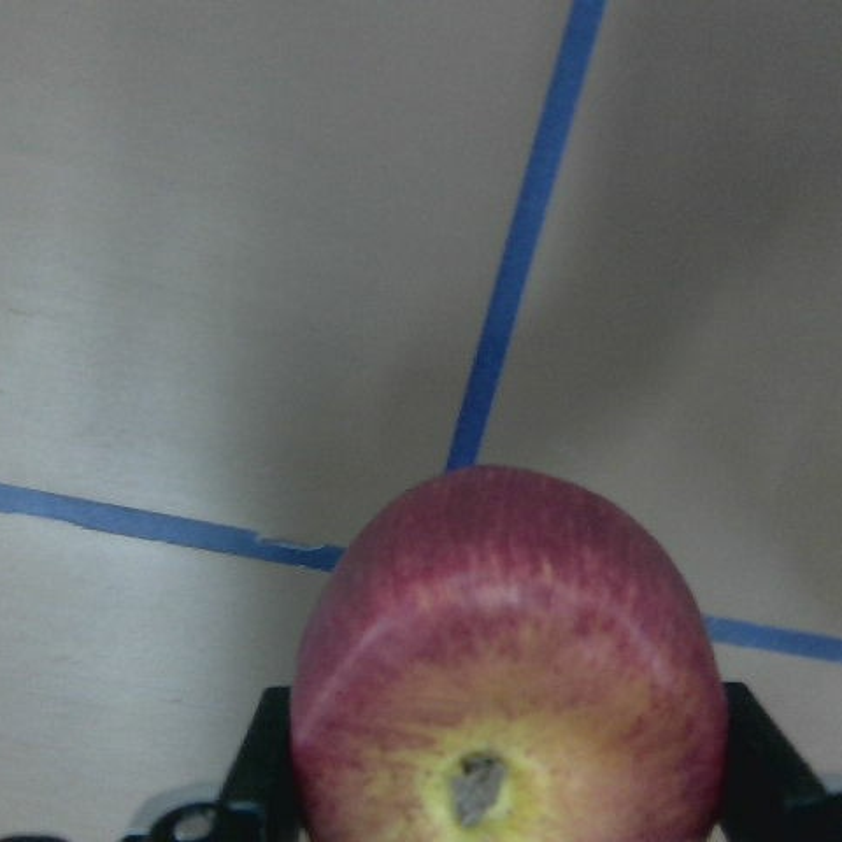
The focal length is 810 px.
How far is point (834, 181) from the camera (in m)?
0.264
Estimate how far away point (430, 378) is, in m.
0.270
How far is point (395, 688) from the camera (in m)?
0.120
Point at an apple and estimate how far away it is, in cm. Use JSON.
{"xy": [506, 679], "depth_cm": 11.9}
